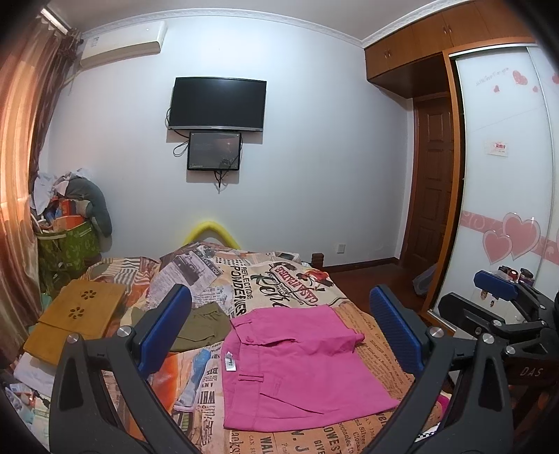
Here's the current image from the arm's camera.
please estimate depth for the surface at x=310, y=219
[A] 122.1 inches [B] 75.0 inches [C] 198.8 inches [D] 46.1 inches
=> [B]
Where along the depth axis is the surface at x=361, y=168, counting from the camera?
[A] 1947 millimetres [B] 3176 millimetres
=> [A]
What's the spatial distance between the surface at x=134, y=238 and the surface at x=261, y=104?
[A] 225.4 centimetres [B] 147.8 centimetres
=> [B]
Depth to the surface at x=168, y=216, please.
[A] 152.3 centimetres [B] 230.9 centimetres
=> [A]
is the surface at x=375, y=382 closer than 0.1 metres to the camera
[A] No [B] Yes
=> [A]
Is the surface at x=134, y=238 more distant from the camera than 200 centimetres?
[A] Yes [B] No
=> [B]
